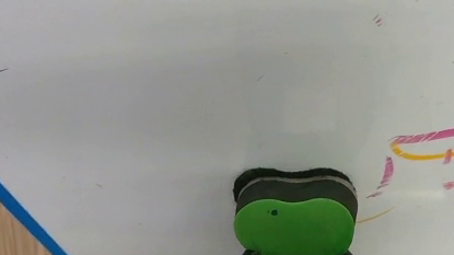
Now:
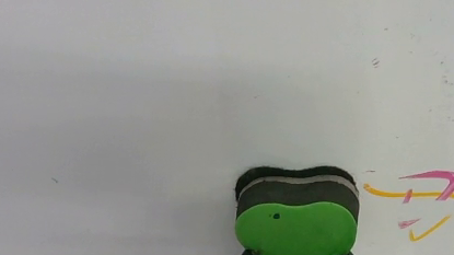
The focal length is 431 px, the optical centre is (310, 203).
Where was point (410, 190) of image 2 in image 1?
[450, 150]
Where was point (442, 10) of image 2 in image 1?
out of view
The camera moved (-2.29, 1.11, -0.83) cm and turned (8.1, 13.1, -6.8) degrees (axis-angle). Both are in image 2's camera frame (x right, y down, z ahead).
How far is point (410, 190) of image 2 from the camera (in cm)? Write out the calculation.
In image 1: (450, 150)
Lens distortion: small
Corrected for the turn = (450, 150) rotated by (-8.1, -13.1, 6.8) degrees = (348, 223)
Shift in x = 348 - 410 = -62 px
Pixels from centre = 348 - 310 = 38 px
Depth = (focal length * move right - pixels from centre * move ahead) / shift = (431 * (-2.29) - 38 * (-0.83)) / (-62) = (-986.99 - (-31.54)) / (-62) = -955.45 / (-62) = 15.4 cm
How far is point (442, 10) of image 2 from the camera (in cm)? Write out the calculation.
In image 1: out of view, so can't triangulate
Depth ~ 11.7 cm
